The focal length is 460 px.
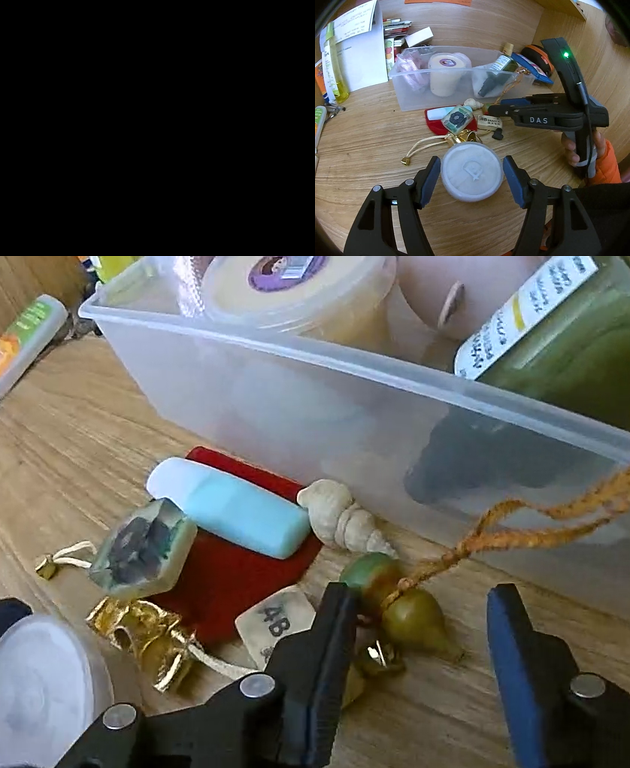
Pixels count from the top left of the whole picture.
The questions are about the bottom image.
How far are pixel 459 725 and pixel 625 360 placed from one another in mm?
100

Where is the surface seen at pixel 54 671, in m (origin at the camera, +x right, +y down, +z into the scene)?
(-0.085, 0.050, 0.124)

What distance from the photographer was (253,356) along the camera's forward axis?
11.4 cm

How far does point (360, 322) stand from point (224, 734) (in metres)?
0.12

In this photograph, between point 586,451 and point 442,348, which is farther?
point 442,348

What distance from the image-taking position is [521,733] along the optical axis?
0.07m

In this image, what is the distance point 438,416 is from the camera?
0.09 metres

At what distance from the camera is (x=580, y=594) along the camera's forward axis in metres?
0.12

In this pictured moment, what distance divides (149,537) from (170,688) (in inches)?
1.96

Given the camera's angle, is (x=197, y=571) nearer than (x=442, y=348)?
Yes

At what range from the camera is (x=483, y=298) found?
0.15 metres

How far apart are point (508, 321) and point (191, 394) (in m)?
0.12

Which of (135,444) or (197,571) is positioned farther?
(135,444)

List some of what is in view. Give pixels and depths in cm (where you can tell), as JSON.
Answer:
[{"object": "clear plastic box", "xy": [350, 360]}, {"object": "cream tub", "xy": [297, 263], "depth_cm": 14.2}, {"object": "green bottle", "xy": [606, 322], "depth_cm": 6.2}]

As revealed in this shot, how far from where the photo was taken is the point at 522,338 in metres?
0.08

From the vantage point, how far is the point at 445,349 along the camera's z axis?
191mm

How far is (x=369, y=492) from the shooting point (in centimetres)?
14.5

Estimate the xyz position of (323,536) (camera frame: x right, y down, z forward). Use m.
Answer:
(0.003, 0.008, 0.151)
